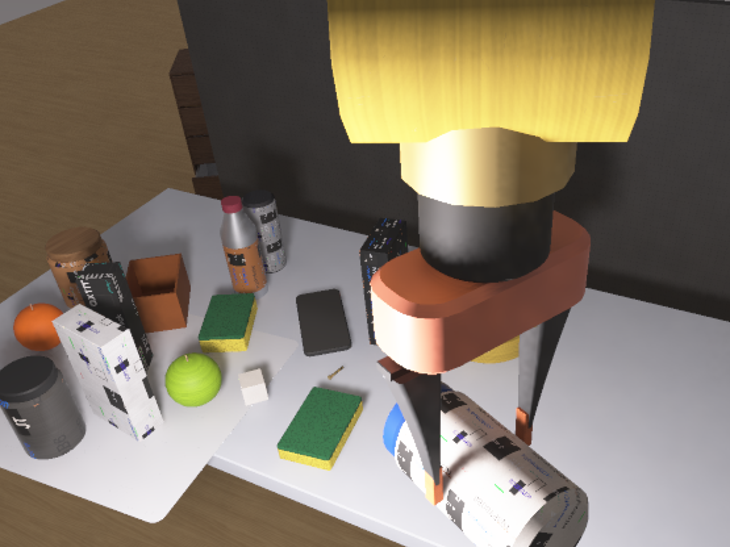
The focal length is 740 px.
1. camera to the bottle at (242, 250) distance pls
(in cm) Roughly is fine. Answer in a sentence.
The camera sees the bottle at (242, 250) at a depth of 115 cm.
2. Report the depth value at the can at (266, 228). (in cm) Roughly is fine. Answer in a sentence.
From the viewpoint of this photo, the can at (266, 228) is 121 cm away.
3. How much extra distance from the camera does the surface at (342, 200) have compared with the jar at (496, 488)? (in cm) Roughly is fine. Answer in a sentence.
The extra depth of the surface at (342, 200) over the jar at (496, 488) is 110 cm.
